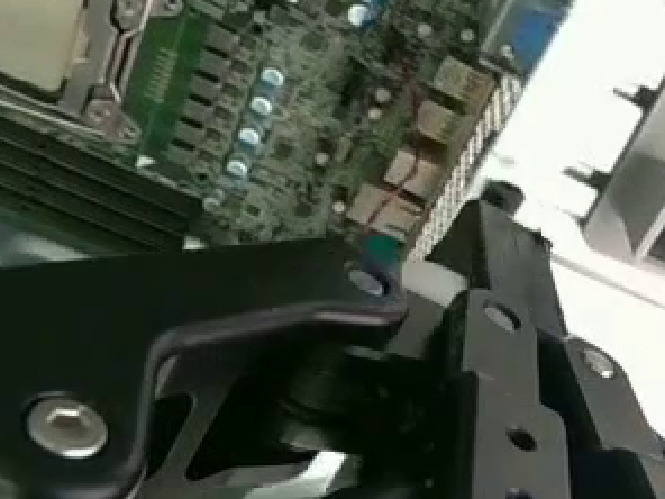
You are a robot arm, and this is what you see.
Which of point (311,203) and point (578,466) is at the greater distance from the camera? point (311,203)
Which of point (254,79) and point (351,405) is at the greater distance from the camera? point (254,79)
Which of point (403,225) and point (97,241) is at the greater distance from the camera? point (97,241)
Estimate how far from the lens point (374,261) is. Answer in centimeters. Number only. 12.3
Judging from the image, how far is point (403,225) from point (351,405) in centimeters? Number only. 23.1
